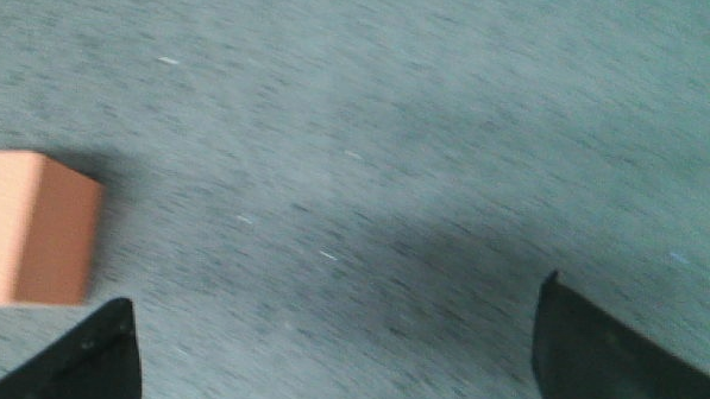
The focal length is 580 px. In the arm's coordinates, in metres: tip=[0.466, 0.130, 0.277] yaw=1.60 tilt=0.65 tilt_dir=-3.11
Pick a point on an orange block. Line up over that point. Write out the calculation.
Orange block: pixel (24, 211)
Where the gripper would land: (340, 343)
Error right in the image: about -0.118 m
Error up in the image: about 0.049 m
Image right, in the arm's axes = (cos(yaw), sin(yaw)) = (cos(1.60), sin(1.60)) = (-0.029, 1.000)
Image up, in the arm's axes = (-sin(yaw), cos(yaw)) = (-1.000, -0.029)
Move = error right * image right + error up * image up = -0.118 * (-0.029, 1.000) + 0.049 * (-1.000, -0.029) = (-0.046, -0.119) m
Target = tip + move = (0.466, 0.130) + (-0.046, -0.119) = (0.420, 0.011) m
Distance to move = sqrt((-0.046)^2 + (-0.119)^2) = 0.128 m
Lined up before moving (within 0.02 m)? 0.128 >= 0.02, so no
